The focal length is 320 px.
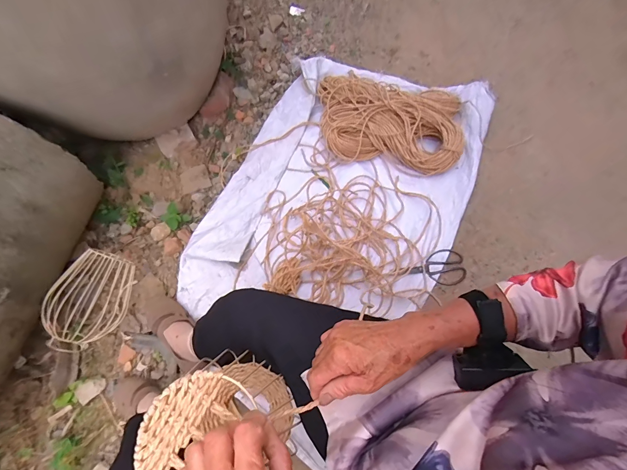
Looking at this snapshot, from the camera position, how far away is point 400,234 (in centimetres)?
95.0

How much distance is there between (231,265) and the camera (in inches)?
36.39

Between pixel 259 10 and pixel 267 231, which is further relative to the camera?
pixel 259 10

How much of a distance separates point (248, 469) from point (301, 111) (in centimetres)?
107.1

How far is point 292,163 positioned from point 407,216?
1.364 ft

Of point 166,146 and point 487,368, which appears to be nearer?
point 487,368

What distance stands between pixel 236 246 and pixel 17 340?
54.3 cm

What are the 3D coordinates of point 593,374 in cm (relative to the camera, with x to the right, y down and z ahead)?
(18.9, 9.4, 21.4)

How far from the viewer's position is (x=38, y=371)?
33.91 inches

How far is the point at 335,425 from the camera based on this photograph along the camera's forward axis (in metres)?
0.377

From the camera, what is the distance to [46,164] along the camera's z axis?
0.729 meters

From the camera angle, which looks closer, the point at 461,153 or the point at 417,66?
the point at 461,153

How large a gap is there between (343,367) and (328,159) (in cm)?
85.4

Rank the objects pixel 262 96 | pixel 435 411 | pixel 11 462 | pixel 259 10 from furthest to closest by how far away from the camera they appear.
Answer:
pixel 259 10 > pixel 262 96 > pixel 11 462 > pixel 435 411

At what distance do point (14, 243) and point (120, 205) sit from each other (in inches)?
14.89

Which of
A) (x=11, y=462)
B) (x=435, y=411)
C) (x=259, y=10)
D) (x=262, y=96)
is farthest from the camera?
(x=259, y=10)

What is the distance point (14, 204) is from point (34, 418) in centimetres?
56.1

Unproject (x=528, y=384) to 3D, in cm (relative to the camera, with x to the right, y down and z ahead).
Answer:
(16.5, 11.5, 24.3)

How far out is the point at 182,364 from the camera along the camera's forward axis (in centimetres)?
78.2

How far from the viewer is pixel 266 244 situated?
0.947 meters

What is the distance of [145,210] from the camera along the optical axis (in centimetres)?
105.3

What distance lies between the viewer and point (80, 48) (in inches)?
25.15

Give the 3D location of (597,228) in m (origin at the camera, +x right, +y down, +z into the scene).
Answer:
(0.808, -0.019, 0.900)
